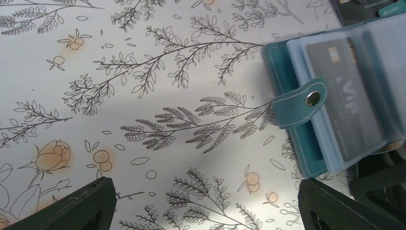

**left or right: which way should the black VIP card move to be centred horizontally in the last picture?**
Left

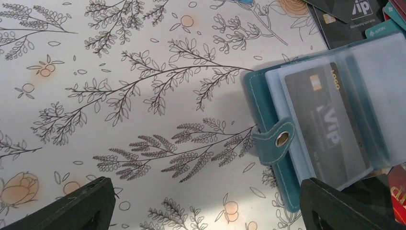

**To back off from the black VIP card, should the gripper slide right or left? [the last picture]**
Left

